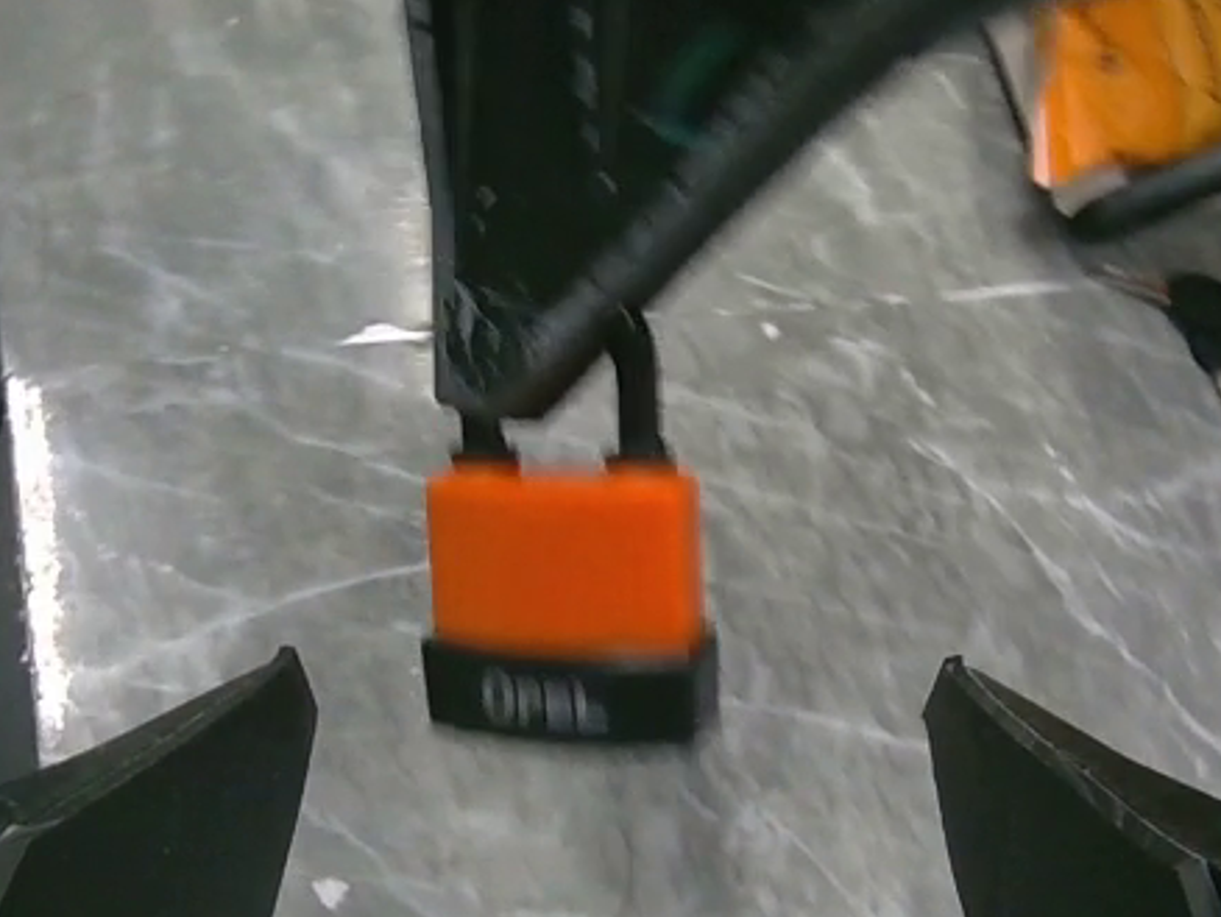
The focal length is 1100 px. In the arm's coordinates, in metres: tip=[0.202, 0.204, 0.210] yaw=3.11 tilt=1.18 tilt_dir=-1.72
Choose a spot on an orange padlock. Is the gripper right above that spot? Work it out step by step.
Orange padlock: pixel (572, 636)
Spot straight below the gripper: (594, 709)
Error right in the image ~ -0.003 m
Error up in the image ~ 0.010 m
Image right, in the arm's axes = (cos(yaw), sin(yaw)) = (cos(3.11), sin(3.11)) = (-1.000, 0.032)
Image up, in the arm's axes = (-sin(yaw), cos(yaw)) = (-0.032, -1.000)
Move = error right * image right + error up * image up = -0.003 * (-1.000, 0.032) + 0.010 * (-0.032, -1.000) = (0.003, -0.010) m
Goal = tip + move = (0.202, 0.204) + (0.003, -0.010) = (0.205, 0.194) m
Length of the move = sqrt(0.003**2 + (-0.010)**2) = 0.010 m
Lined up (within 0.02 m)? 0.010 < 0.02, so yes
